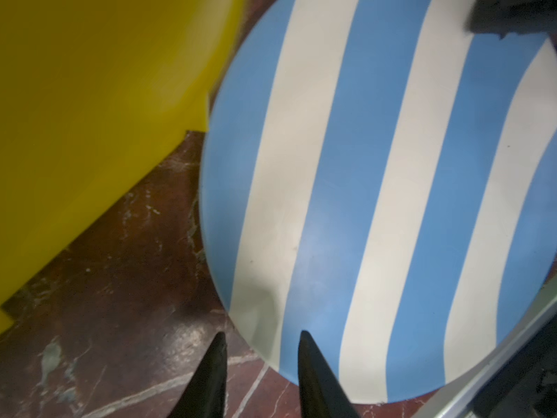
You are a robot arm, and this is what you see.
- Nearer to camera: the point at (533, 70), or the point at (68, 250)?
- Looks like the point at (68, 250).
- What is the Euclidean distance between the point at (293, 37) and the plate near (380, 180), in inches? Roughly is fine.
- It's about 3 inches.
- Kindly provide the distance between the point at (208, 233) and the point at (533, 70). Give it in inches. Roughly is fine.
- I'd say 7 inches.
